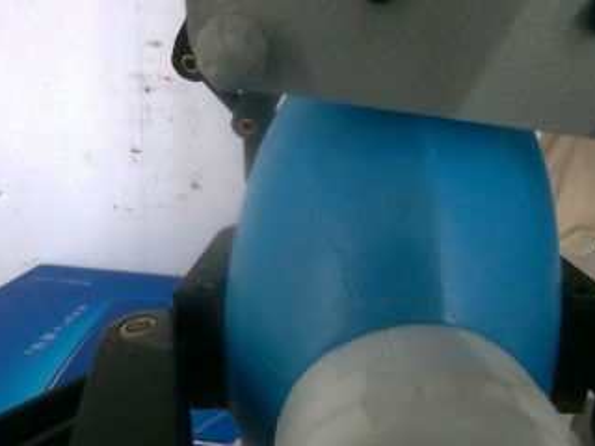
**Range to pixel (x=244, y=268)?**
7.3 cm

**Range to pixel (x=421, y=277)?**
6.0 cm

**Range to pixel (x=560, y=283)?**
7.1 cm

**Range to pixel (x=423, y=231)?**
6.0 cm

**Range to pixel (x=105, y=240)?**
32.5 cm

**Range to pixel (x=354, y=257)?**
6.2 cm

